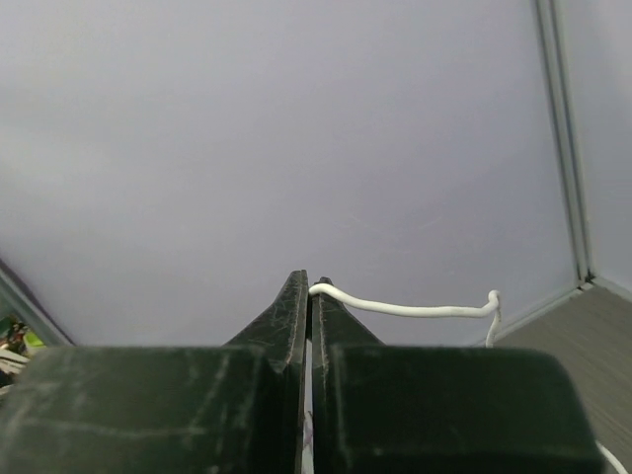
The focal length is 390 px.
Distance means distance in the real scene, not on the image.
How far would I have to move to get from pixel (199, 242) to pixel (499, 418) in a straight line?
approx 68 cm
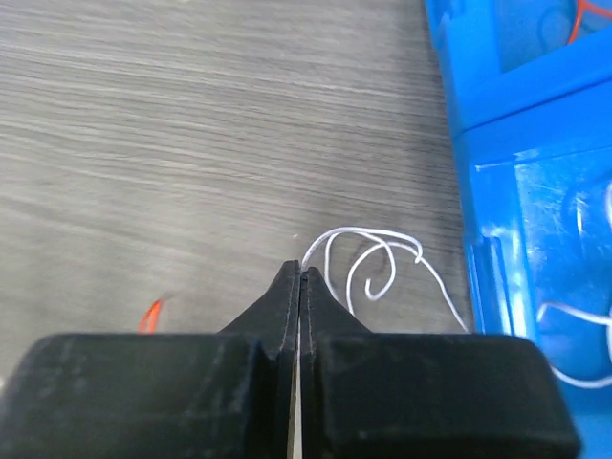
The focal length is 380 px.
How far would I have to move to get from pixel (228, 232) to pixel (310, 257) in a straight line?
approx 5 cm
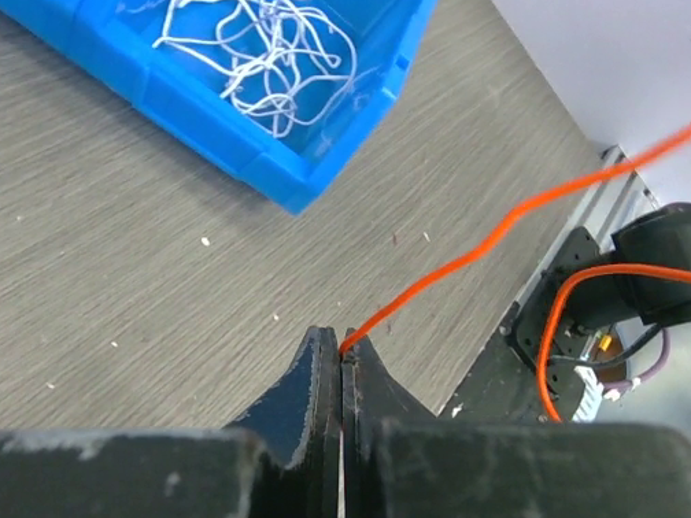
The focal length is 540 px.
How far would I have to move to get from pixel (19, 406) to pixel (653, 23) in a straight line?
approx 71 cm
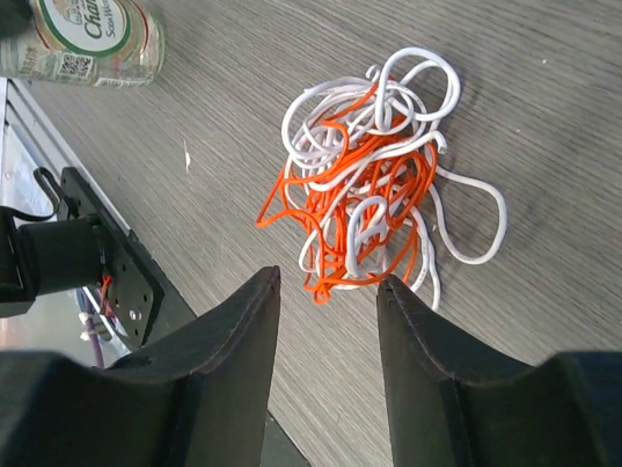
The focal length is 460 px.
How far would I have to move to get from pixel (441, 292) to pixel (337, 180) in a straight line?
approx 7 cm
